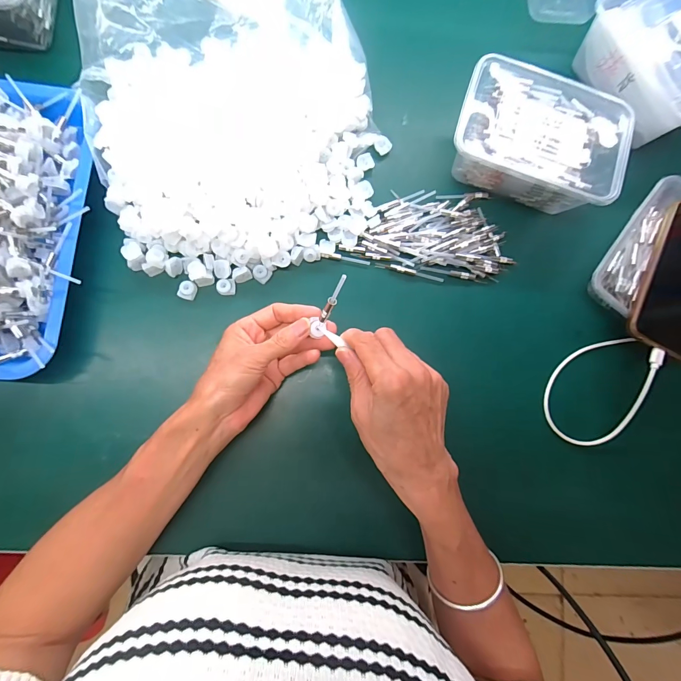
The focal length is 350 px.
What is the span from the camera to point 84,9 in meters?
0.351

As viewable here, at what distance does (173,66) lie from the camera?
37.6 centimetres

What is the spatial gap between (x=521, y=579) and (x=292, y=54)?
1480mm

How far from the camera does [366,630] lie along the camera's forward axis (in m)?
0.222

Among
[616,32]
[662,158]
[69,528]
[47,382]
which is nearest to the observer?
[69,528]

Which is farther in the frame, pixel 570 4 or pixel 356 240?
pixel 570 4

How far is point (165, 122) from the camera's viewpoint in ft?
1.148

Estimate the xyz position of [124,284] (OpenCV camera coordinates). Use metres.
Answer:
(-0.218, -0.056, 0.350)

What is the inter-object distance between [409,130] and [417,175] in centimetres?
6.0

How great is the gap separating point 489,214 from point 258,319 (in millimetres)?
283

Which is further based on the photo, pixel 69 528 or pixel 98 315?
pixel 98 315

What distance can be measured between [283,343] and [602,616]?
4.760 feet

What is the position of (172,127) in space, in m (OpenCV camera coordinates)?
(-0.170, -0.216, 0.350)

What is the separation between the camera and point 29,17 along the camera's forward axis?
34.6 cm

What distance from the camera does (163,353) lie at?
34.5cm

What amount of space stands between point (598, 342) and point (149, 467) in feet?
1.469

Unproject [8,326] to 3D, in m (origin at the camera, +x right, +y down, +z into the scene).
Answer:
(-0.290, -0.012, 0.303)

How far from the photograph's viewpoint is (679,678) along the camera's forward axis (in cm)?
131.9

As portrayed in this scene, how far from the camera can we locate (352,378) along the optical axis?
28.3 centimetres

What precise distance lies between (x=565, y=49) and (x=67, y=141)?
2.001 ft

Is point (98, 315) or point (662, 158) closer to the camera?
point (98, 315)

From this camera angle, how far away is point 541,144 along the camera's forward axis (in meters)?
0.342

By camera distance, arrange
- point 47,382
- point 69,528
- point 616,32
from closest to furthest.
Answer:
point 69,528
point 47,382
point 616,32
